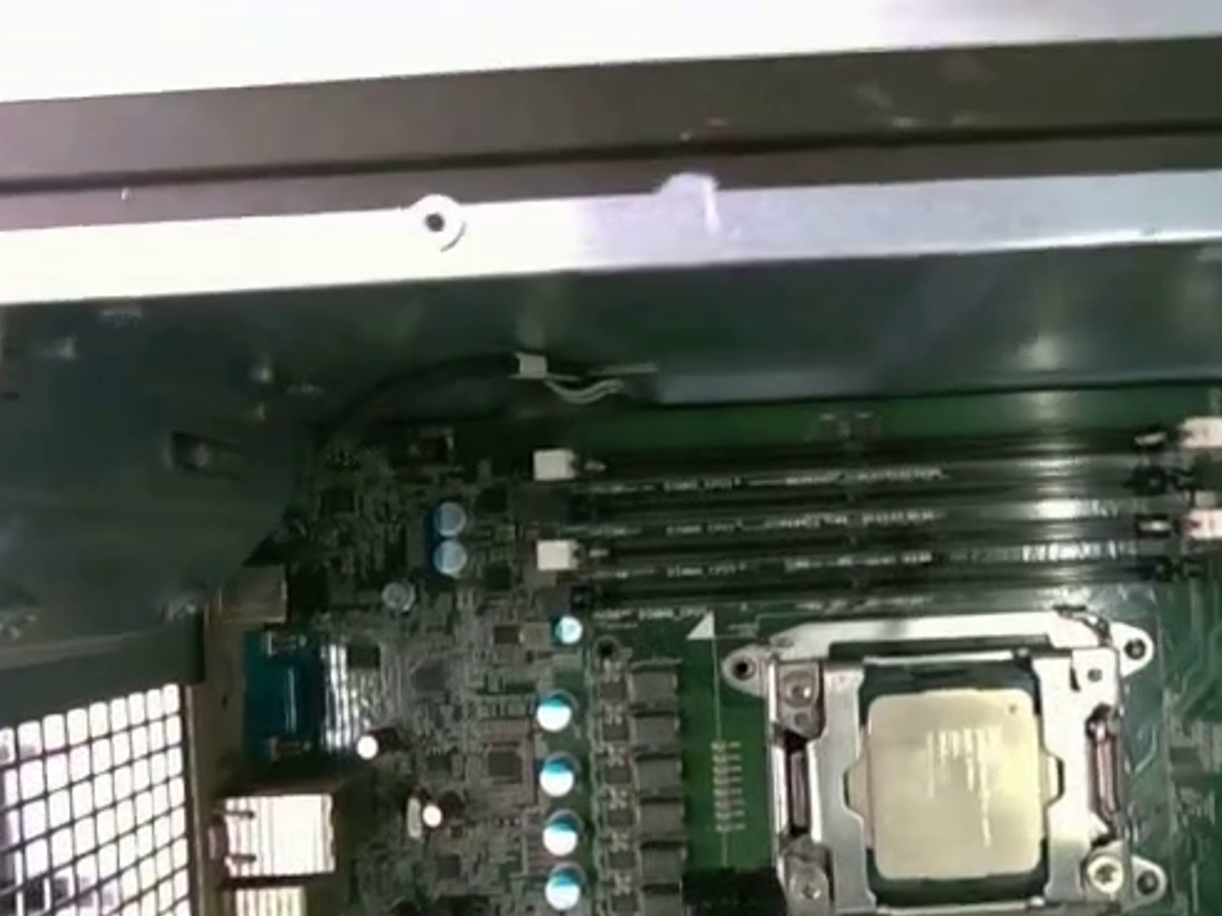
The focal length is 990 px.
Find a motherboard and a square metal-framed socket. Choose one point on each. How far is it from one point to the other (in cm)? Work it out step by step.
Motherboard: at (1073, 690), depth ≈ 22.9 cm
Square metal-framed socket: at (946, 745), depth ≈ 22.7 cm
Difference across the image ≈ 3.3 cm
Depth difference = 22.9 - 22.7 = 0.2 cm
Total distance = √(difference across the image² + depth difference²) = √(3.3² + 0.2²) = 3.3 cm
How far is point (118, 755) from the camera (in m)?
0.177
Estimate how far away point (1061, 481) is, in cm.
23.5
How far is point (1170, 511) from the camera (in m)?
0.230
